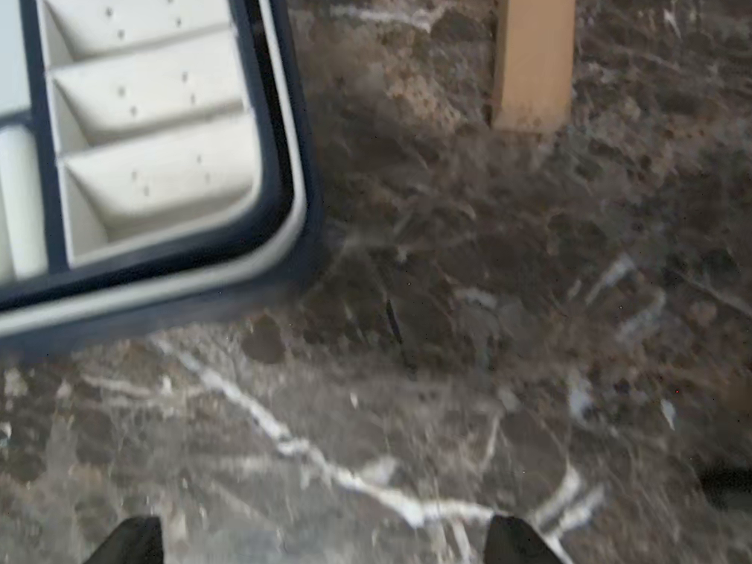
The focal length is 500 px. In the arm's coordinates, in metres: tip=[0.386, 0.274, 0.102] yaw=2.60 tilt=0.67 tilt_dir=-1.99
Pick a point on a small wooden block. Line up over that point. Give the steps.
Small wooden block: pixel (529, 93)
Where the gripper would land: (342, 454)
Gap right in the image ≈ 0.068 m
Gap up in the image ≈ 0.119 m
Image right, in the arm's axes = (cos(yaw), sin(yaw)) = (cos(2.60), sin(2.60)) = (-0.857, 0.516)
Image up, in the arm's axes = (-sin(yaw), cos(yaw)) = (-0.516, -0.857)
Move = gap right × image right + gap up × image up = 0.068 × (-0.857, 0.516) + 0.119 × (-0.516, -0.857) = (-0.120, -0.067) m
Goal = tip + move = (0.386, 0.274) + (-0.120, -0.067) = (0.266, 0.207) m
Length of the move = √((-0.120)² + (-0.067)²) = 0.137 m
Lined up to begin with (within 0.02 m)? 0.137 ≥ 0.02, so no
